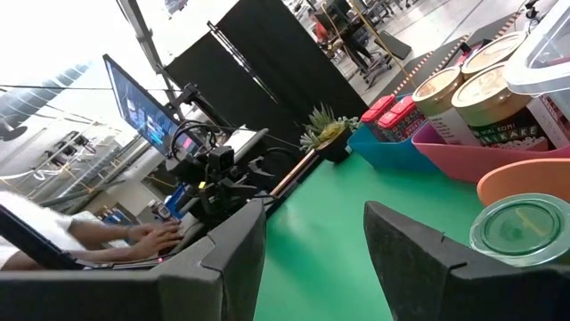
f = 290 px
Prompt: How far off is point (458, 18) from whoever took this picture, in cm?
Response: Approx. 389.9 centimeters

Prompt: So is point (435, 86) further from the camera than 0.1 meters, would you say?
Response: Yes

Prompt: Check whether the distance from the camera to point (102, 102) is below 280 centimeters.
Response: No

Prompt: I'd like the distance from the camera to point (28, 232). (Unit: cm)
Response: Approx. 65.6 centimeters

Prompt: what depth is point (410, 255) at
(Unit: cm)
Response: Approx. 7.4 centimeters

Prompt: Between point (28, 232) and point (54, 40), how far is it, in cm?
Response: Approx. 350.2 centimeters

